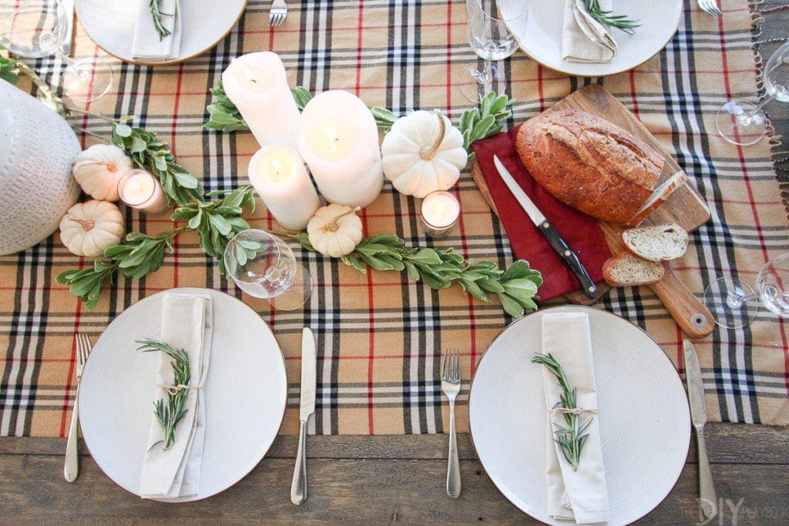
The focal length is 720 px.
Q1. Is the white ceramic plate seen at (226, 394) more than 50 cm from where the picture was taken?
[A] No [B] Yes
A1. B

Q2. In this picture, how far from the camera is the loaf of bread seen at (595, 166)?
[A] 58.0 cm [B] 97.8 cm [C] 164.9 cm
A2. B

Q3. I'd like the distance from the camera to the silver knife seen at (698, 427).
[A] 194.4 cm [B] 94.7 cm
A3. B

